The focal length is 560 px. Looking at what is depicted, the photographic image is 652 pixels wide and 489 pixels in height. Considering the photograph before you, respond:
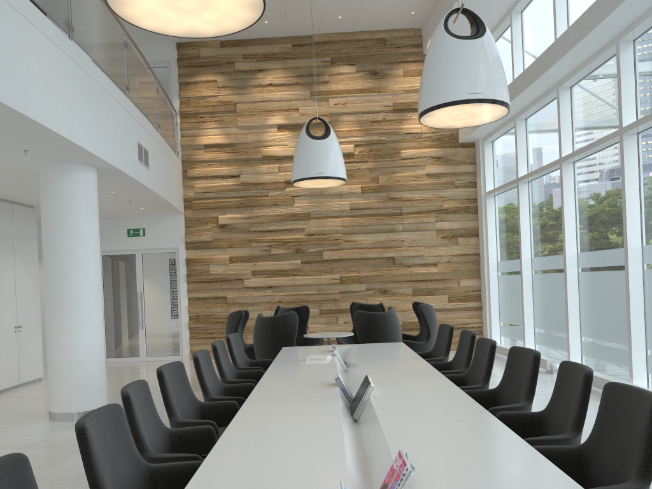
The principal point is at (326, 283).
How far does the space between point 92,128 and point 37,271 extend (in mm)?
4642

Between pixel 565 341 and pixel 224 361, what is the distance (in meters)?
5.57

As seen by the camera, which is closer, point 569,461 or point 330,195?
point 569,461

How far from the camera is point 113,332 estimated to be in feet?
39.8

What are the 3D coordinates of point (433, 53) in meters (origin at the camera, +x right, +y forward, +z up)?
(1.01, 5.33, 2.17)

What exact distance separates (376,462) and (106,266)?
1070cm

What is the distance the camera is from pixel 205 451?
363cm

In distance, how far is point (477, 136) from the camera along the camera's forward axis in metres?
11.2

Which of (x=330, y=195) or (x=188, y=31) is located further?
(x=330, y=195)

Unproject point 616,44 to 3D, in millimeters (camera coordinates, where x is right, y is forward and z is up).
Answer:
(3444, 6690, 2829)

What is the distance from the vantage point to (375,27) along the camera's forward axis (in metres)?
11.6

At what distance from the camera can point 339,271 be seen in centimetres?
1178

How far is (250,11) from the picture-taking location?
321cm

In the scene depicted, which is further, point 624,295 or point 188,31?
point 624,295

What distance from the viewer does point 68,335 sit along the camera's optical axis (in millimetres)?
6733

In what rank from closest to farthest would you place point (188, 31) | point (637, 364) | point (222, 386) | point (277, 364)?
point (188, 31)
point (222, 386)
point (277, 364)
point (637, 364)

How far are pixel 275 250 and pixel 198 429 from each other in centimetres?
833

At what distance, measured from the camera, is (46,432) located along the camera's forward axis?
6236mm

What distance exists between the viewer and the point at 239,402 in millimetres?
4596

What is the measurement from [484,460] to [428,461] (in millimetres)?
237

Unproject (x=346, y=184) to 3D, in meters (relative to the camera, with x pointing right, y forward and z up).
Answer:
(0.43, 11.78, 2.06)

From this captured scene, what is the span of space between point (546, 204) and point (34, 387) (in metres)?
8.91

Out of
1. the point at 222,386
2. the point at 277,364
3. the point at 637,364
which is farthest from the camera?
the point at 637,364
